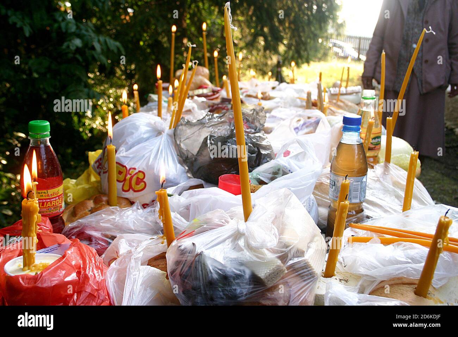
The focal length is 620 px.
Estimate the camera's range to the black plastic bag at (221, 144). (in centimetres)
Around 129.2 cm
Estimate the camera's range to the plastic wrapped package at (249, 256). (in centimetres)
Around 84.2 cm
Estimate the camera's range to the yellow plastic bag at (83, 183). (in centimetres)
Around 144.1 cm
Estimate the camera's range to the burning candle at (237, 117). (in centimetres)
Around 87.5 cm
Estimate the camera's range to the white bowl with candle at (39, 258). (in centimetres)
Around 90.0 cm
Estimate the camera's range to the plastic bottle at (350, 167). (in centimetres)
Around 110.2 cm
